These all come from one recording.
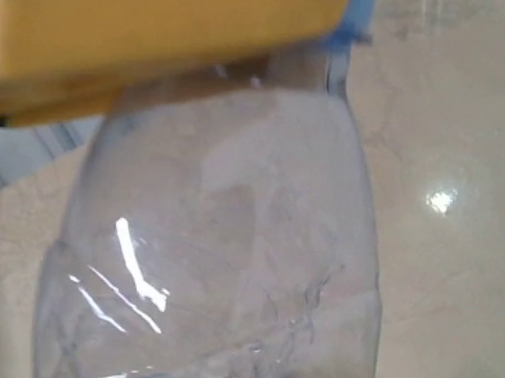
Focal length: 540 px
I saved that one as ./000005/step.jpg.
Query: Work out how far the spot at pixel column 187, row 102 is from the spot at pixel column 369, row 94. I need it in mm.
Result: approx. 543 mm
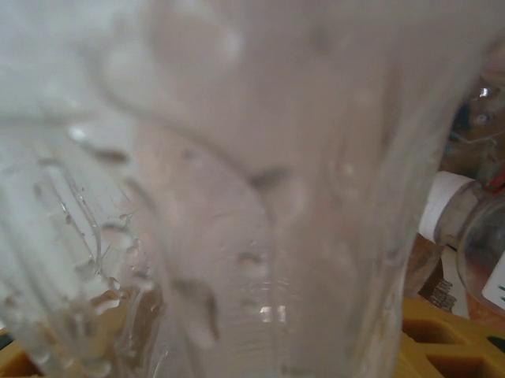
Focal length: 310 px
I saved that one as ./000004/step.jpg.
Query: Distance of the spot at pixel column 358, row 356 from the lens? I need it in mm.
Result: approx. 57 mm
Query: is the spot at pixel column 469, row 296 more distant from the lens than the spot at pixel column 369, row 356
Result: yes
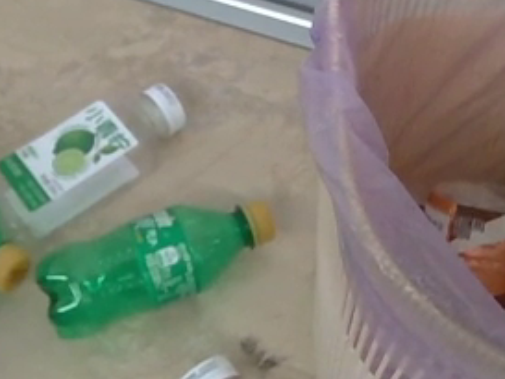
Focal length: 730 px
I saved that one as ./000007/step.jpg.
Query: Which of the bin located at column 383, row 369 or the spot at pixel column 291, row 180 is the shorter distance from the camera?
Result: the bin located at column 383, row 369
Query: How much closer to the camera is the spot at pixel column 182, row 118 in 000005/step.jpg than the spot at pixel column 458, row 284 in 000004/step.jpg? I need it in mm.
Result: 100 mm
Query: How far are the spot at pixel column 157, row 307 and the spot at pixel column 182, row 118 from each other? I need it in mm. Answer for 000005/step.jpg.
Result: approx. 26 mm
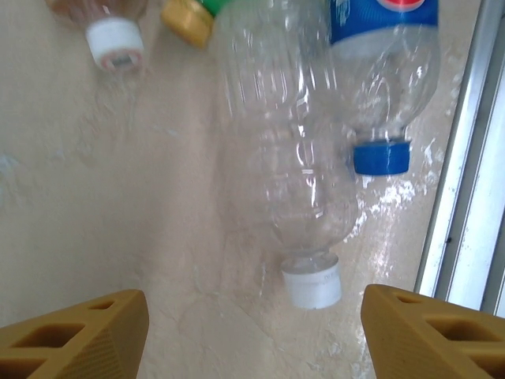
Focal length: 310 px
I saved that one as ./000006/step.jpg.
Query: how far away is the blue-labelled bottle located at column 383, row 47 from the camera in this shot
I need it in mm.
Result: approx. 151 mm
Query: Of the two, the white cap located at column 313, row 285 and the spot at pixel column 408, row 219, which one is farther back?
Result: the spot at pixel column 408, row 219
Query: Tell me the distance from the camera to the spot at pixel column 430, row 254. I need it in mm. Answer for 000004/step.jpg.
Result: approx. 189 mm
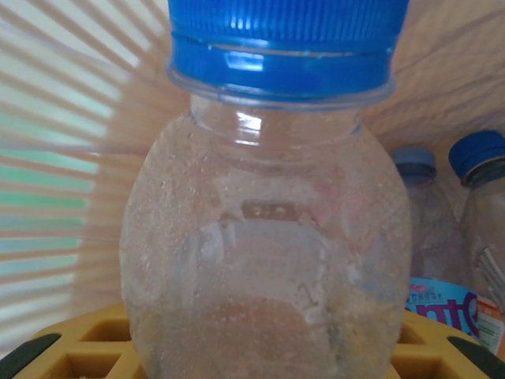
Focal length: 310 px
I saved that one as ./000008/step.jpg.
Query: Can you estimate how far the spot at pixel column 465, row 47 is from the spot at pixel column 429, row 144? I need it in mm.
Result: approx. 111 mm
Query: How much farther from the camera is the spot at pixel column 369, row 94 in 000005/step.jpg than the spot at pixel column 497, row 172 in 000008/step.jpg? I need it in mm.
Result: 422 mm
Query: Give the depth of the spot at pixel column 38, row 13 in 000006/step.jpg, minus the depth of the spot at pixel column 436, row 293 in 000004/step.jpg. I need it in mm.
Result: 39 mm
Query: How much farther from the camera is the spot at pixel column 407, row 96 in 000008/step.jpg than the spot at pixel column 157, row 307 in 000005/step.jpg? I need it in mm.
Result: 89 mm
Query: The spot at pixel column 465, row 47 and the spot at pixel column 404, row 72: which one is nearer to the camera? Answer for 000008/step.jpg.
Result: the spot at pixel column 465, row 47
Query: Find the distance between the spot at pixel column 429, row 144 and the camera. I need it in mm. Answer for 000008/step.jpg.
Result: approx. 215 mm
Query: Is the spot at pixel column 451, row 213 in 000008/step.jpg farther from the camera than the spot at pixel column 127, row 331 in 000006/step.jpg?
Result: yes
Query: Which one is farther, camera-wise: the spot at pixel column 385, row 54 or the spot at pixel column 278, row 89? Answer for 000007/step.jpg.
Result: the spot at pixel column 278, row 89
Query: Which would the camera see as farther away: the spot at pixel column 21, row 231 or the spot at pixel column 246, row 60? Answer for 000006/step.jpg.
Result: the spot at pixel column 21, row 231
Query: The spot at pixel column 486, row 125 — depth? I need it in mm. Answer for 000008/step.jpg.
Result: approx. 176 mm
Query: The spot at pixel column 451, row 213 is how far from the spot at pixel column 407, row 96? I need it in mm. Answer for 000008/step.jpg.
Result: approx. 94 mm
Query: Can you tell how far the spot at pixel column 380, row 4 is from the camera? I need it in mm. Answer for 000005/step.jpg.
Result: approx. 695 mm
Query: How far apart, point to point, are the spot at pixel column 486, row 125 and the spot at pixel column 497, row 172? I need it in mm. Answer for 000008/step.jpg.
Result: approx. 27 mm
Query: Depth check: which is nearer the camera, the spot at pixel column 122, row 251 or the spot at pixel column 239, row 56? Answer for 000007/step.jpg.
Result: the spot at pixel column 122, row 251
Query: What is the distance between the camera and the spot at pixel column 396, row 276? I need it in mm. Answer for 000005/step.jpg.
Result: approx. 448 mm
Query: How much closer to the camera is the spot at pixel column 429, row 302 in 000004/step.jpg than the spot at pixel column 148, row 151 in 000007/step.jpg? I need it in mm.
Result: 383 mm
